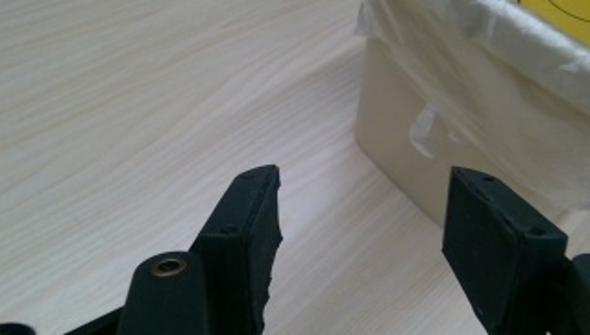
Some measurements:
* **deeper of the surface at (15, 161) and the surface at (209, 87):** The surface at (209, 87).
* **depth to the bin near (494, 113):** 0.168 meters.
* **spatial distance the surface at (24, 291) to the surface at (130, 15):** 0.255 meters.
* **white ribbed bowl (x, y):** Not in this picture.
